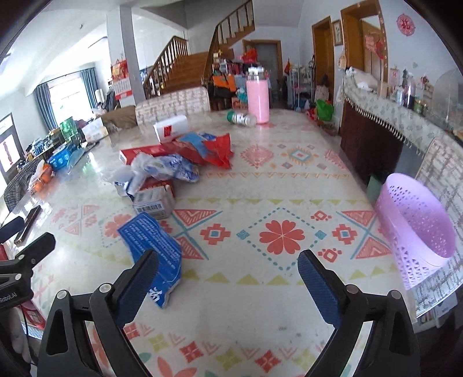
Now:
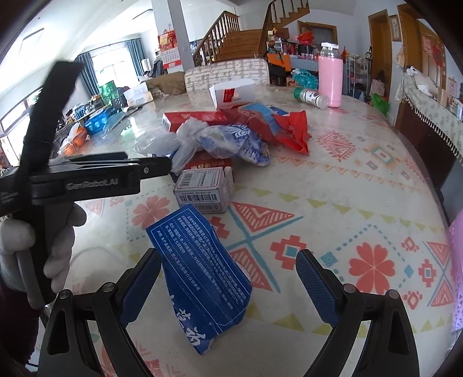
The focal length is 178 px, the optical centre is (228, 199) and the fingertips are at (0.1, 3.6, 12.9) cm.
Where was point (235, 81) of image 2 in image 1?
[171, 119]
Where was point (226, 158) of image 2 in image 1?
[167, 180]
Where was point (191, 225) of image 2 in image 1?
[145, 223]
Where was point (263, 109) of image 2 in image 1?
[195, 138]
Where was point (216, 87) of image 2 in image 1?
[157, 126]
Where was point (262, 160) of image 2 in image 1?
[193, 177]
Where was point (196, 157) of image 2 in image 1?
[146, 182]
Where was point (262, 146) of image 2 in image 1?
[193, 168]
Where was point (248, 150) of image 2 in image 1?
[182, 172]
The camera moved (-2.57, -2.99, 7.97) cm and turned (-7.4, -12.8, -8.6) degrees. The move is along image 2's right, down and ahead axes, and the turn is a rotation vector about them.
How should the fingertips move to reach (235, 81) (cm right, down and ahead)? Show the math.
In image 1: (171, 119)
Lens distortion: too large to triangulate
Depth ≈ 24.1 cm
Right of the camera ≈ 1.1 cm
Down from the camera ≈ -19.0 cm
Offset = (right, down, depth) - fingertips = (1.1, -19.0, 24.1) - (0.1, 3.6, 12.9) = (1.0, -22.6, 11.2) cm
Would closing now pinch that exact spot? no
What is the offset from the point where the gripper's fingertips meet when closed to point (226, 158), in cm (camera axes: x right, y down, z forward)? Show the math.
In image 1: (167, 180)
Lens distortion: too large to triangulate
Depth ≈ 20.8 cm
Right of the camera = (x - centre x) · depth / focal length = (226 - 228) · 20.8 / 178 = -0.2 cm
Down from the camera = (y - centre y) · depth / focal length = (158 - 199) · 20.8 / 178 = -4.8 cm
Offset = (right, down, depth) - fingertips = (-0.2, -4.8, 20.8) - (0.1, 3.6, 12.9) = (-0.3, -8.4, 7.9) cm
Would closing now pinch that exact spot? no
